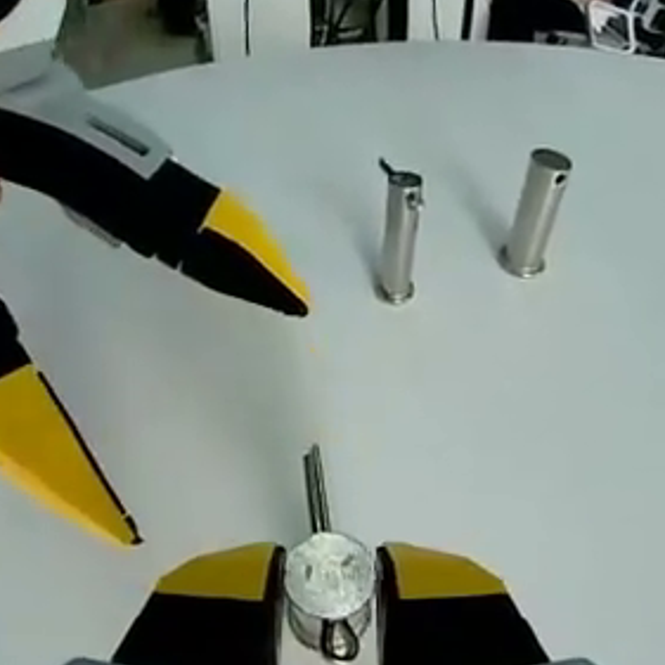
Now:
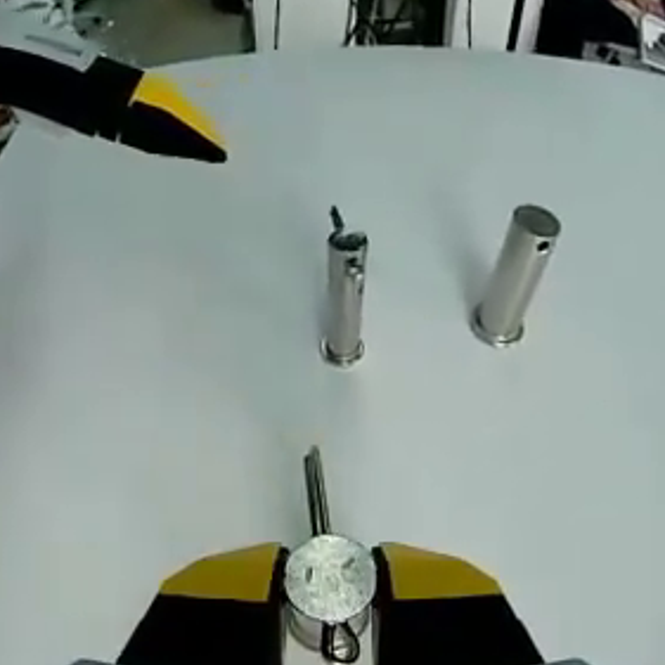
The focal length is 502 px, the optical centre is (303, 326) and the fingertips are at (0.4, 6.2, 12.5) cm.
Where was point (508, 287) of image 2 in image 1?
[529, 222]
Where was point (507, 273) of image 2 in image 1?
[528, 209]
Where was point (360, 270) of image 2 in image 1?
[419, 204]
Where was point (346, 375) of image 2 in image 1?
[395, 315]
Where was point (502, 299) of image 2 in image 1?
[525, 233]
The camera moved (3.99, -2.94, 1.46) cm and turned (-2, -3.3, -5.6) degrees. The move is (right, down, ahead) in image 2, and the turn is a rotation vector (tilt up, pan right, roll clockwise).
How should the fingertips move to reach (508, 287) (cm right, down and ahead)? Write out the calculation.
In image 1: (529, 222)
Lens distortion: too large to triangulate
Estimated depth: about 19.0 cm
Right of the camera: about 8.2 cm
Down from the camera: about -1.6 cm
Offset = (right, down, depth) - fingertips = (8.2, -1.6, 19.0) - (0.4, 6.2, 12.5) = (7.8, -7.8, 6.5) cm
Between the fingers? no
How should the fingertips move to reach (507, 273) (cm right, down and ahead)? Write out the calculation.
In image 1: (528, 209)
Lens distortion: too large to triangulate
Estimated depth: about 18.7 cm
Right of the camera: about 8.1 cm
Down from the camera: about -2.1 cm
Offset = (right, down, depth) - fingertips = (8.1, -2.1, 18.7) - (0.4, 6.2, 12.5) = (7.7, -8.3, 6.2) cm
Between the fingers? no
